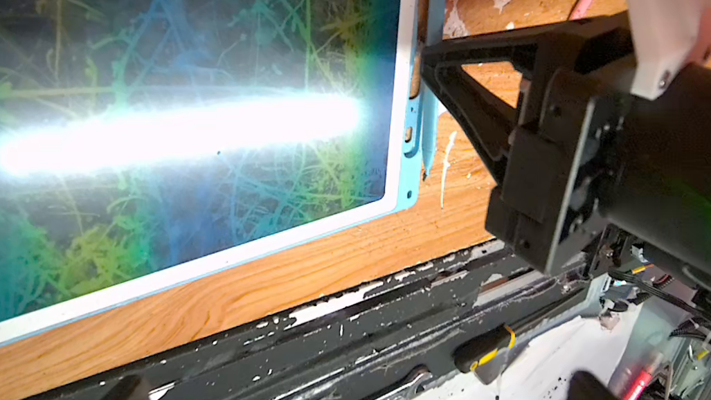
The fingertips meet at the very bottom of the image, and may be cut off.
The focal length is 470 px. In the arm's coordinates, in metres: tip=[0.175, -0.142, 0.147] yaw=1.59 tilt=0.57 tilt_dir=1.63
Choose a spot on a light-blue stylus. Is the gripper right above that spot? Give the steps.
Light-blue stylus: at (428, 120)
Where the gripper would land: (187, 144)
Gap right in the picture ≈ 0.131 m
Gap up in the picture ≈ -0.021 m (measured in the arm's xy plane; from this camera angle, the point appears above the landing spot)
Picture right, in the arm's axes = (cos(yaw), sin(yaw)) = (cos(1.59), sin(1.59)) = (-0.019, 1.000)
Picture up, in the arm's axes = (-sin(yaw), cos(yaw)) = (-1.000, -0.019)
Move = gap right · picture right + gap up · picture up = 0.131 · (-0.019, 1.000) + (-0.021) · (-1.000, -0.019) = (0.019, 0.131) m
New position = tip + move = (0.175, -0.142) + (0.019, 0.131) = (0.194, -0.011) m
Distance to move = √(0.019² + 0.131²) = 0.132 m
Lined up (within 0.02 m)? 0.132 ≥ 0.02, so no
